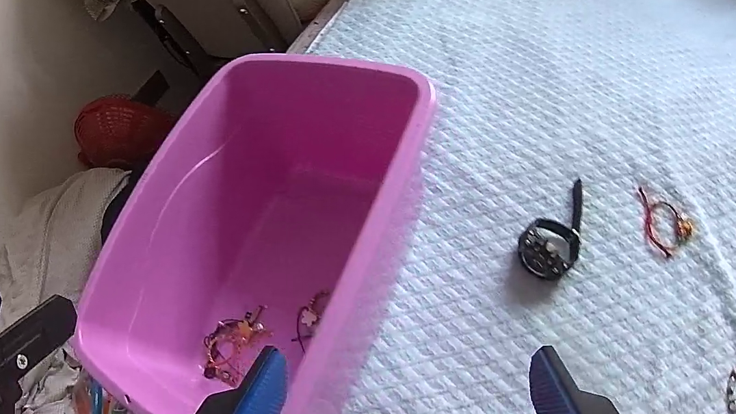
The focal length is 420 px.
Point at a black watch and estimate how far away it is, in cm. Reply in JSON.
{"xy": [550, 244], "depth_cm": 41.7}
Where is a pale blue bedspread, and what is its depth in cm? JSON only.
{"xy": [543, 77], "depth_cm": 56.6}
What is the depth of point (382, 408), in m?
0.419
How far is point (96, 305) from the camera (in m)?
0.315
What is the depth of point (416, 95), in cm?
35.2
